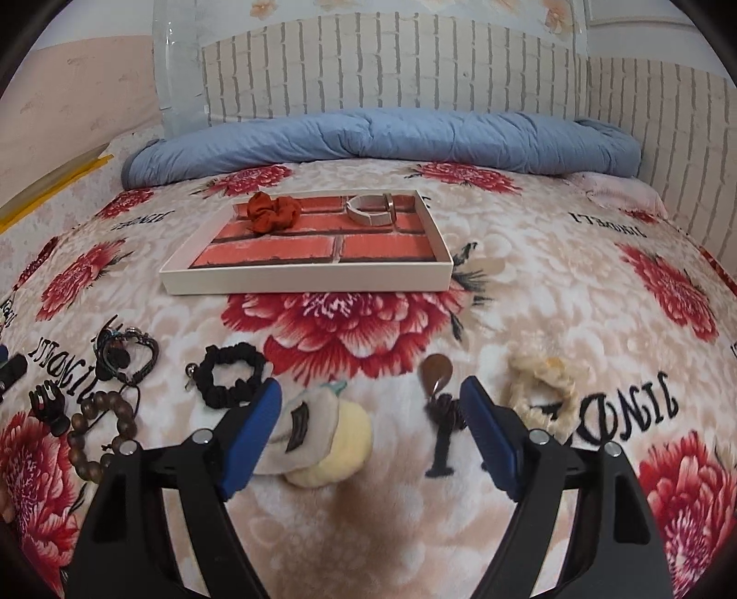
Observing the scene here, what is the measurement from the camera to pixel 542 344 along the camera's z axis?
228 millimetres

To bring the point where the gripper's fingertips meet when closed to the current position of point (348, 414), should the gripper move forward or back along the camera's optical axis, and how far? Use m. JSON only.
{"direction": "forward", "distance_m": 0.020}

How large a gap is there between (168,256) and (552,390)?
516 mm

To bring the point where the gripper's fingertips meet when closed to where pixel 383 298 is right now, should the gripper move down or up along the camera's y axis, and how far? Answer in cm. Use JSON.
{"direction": "up", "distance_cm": 4.0}

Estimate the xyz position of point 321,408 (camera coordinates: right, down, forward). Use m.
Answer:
(-0.027, 0.059, 0.149)

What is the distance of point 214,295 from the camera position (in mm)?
291

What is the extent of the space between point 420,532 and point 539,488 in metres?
0.11

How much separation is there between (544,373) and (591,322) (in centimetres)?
13.7

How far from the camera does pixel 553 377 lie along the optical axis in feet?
0.56

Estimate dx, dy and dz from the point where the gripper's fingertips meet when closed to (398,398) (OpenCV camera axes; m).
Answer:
(0.020, 0.034, 0.070)

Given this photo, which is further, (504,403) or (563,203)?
(563,203)

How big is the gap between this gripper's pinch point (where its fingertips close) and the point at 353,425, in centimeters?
3.6

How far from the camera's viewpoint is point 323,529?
0.402 ft

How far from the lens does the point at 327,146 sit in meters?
0.74

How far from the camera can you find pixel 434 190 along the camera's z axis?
53.0 cm

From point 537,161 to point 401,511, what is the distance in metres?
0.93

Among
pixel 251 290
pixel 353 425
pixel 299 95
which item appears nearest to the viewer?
pixel 353 425

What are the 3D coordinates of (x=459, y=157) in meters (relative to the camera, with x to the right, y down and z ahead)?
(0.265, -0.423, 0.726)

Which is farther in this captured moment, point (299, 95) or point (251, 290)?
point (299, 95)

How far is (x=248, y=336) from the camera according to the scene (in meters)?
0.24

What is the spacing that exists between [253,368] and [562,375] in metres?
0.24

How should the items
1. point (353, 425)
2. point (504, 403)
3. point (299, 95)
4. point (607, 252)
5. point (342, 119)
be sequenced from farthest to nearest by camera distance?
point (299, 95) → point (342, 119) → point (607, 252) → point (504, 403) → point (353, 425)

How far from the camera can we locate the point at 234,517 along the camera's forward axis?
0.12 meters

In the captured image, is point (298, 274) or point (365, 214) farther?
point (365, 214)

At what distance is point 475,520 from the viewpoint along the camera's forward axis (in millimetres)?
121

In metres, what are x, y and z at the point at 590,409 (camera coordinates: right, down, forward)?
(0.178, 0.087, 0.165)

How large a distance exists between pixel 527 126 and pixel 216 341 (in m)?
1.00
